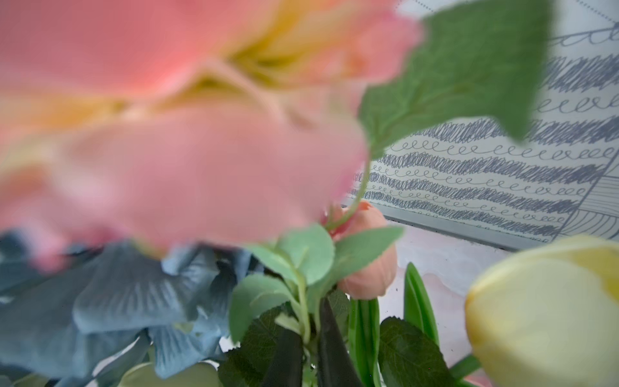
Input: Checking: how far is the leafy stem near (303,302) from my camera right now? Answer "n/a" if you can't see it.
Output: 79 millimeters.
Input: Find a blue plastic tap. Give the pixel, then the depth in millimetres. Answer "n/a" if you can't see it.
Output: n/a
